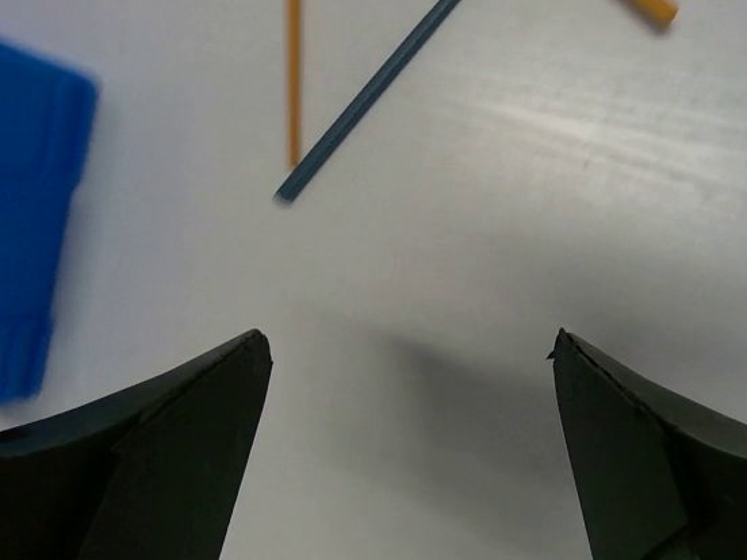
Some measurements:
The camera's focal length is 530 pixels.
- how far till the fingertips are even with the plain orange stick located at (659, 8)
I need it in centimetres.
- 11.4 centimetres
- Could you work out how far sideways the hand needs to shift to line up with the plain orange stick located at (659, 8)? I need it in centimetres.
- right by 8.6 centimetres
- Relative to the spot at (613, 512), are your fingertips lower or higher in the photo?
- higher
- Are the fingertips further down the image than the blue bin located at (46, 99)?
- yes
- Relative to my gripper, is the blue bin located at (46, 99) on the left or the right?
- left
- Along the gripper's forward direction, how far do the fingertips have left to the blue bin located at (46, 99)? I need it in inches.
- 5.6 inches
